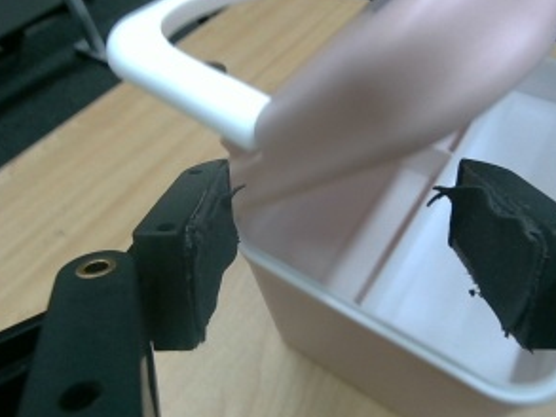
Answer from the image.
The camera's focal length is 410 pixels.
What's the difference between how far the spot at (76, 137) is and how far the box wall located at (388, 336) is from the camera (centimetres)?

30.9 centimetres

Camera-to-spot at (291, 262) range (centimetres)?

21.2 centimetres

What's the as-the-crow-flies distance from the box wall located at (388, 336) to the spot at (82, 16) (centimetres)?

190.0 centimetres

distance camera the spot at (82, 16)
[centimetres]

167.8 centimetres

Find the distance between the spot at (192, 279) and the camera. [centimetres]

8.3 centimetres

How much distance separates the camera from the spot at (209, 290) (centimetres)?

9.4 centimetres

